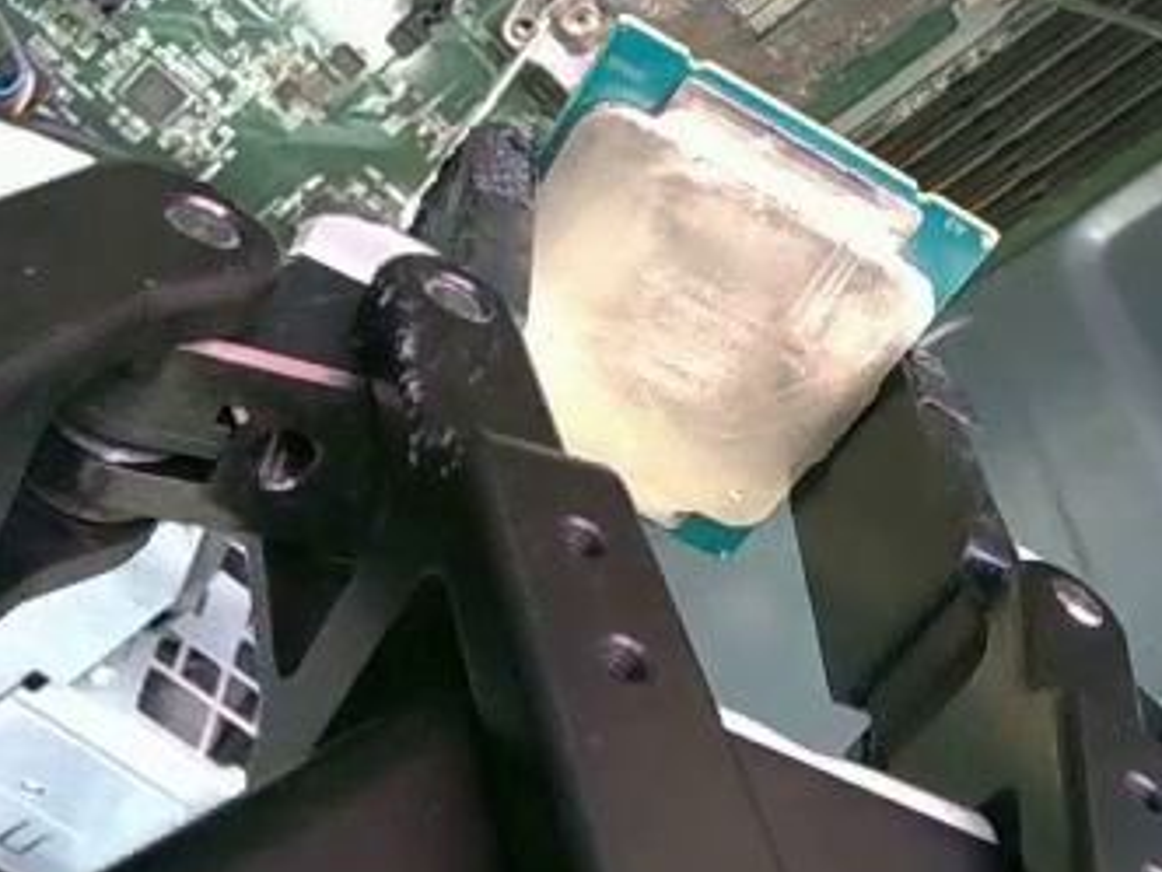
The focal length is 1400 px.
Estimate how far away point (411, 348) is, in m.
0.10
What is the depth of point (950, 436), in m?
0.14
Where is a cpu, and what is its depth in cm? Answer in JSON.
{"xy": [694, 285], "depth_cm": 14.2}
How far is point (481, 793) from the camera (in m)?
0.07
